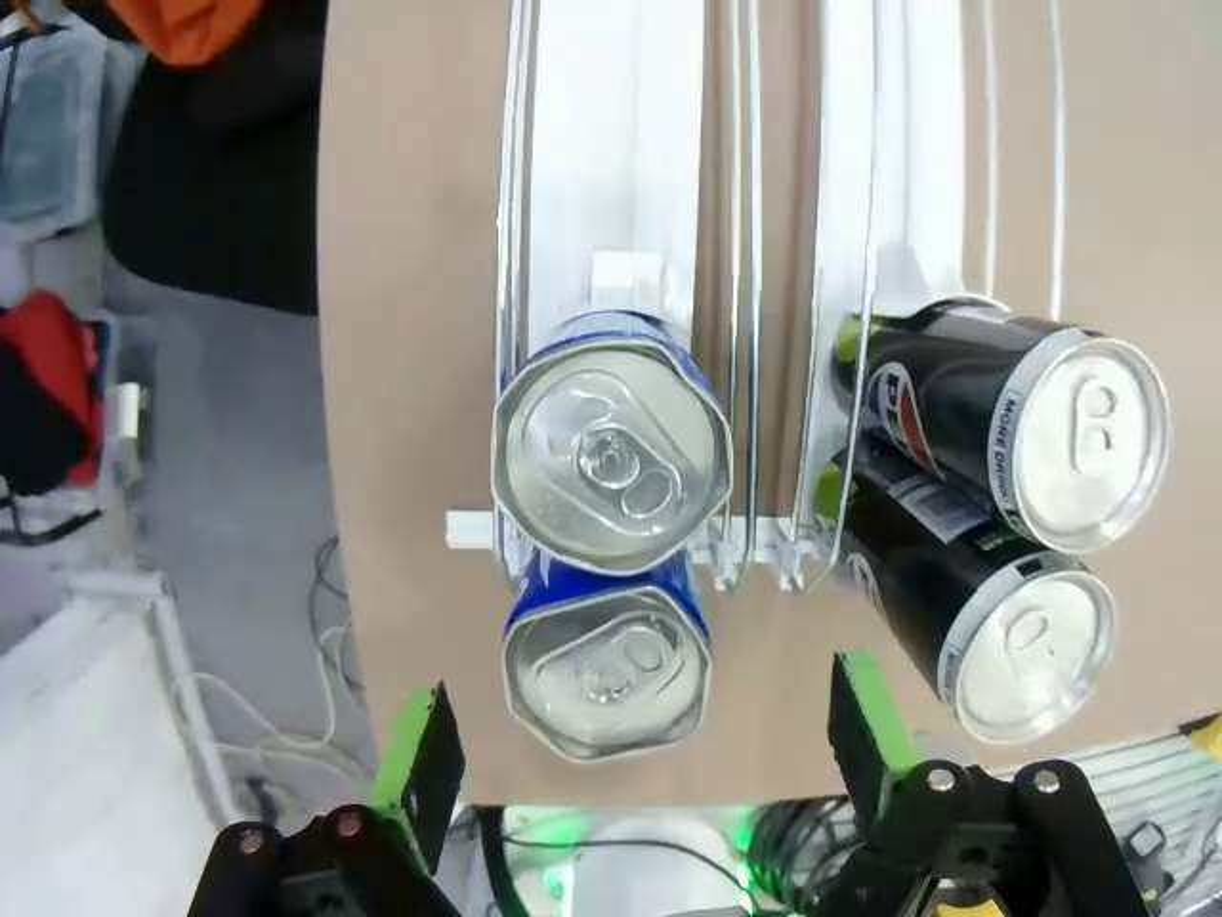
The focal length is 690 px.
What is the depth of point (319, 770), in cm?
140.9
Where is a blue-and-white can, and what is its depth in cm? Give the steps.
Location: (608, 660)
Edge pixels: (503, 657), (711, 657)
Span in pixels = 711 - 503 = 208 px
Actual span ≈ 4.9 cm
Distance = focal length · actual span / span in pixels = 690 · 4.9 / 208 = 16.3 cm
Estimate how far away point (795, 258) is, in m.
0.27
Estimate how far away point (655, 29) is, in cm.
23.5
